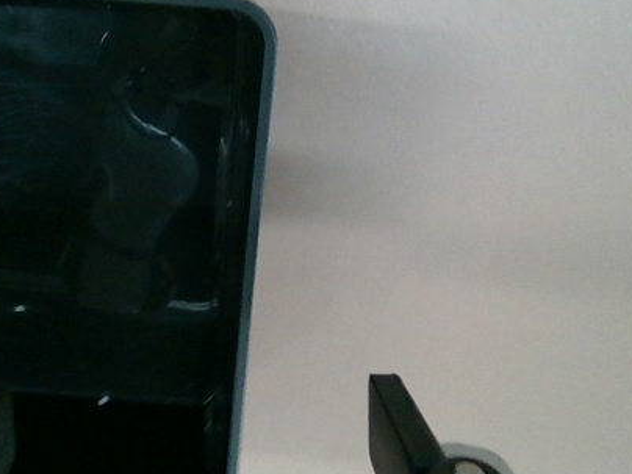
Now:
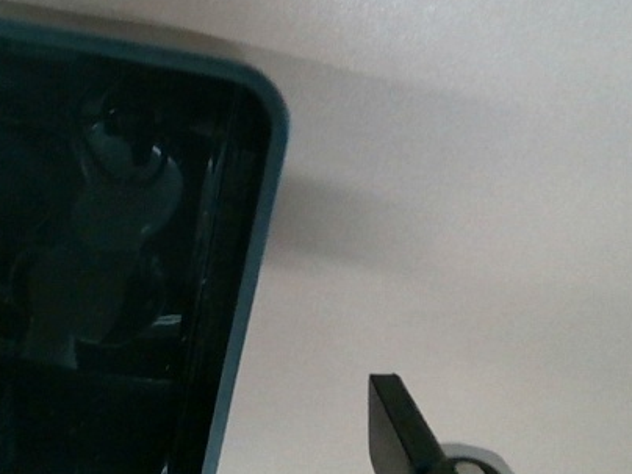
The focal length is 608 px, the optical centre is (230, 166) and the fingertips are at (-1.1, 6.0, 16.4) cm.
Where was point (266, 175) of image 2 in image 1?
[261, 106]
